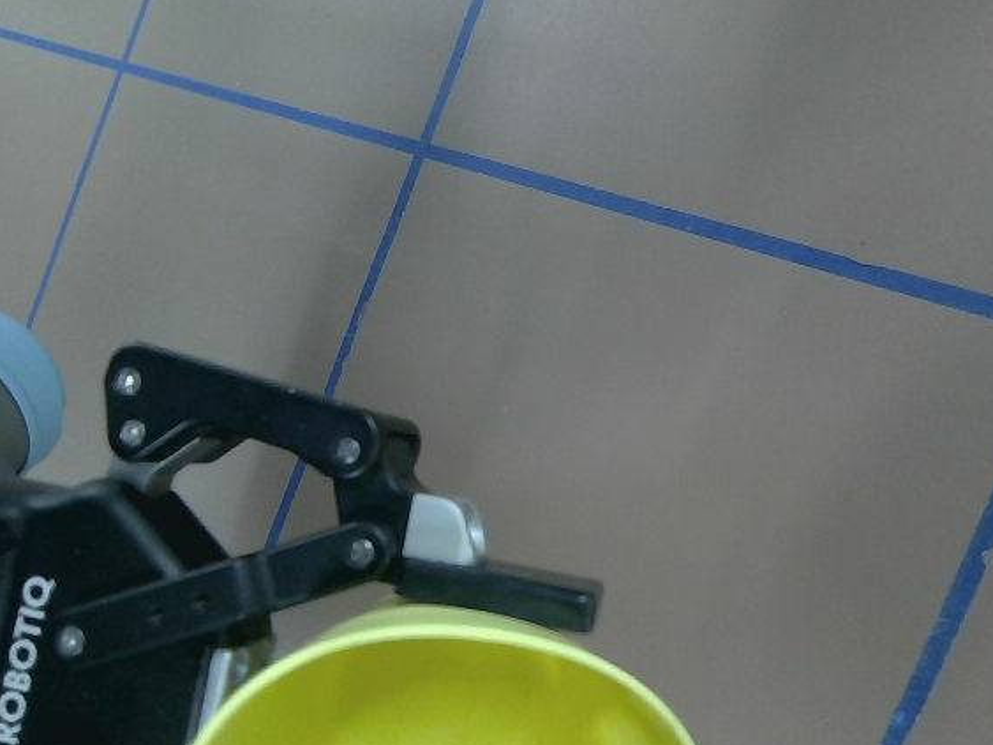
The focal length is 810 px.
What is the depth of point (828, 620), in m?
0.38
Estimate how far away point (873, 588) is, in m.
0.38
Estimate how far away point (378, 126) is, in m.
0.58
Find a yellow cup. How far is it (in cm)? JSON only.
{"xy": [417, 707], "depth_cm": 19.2}
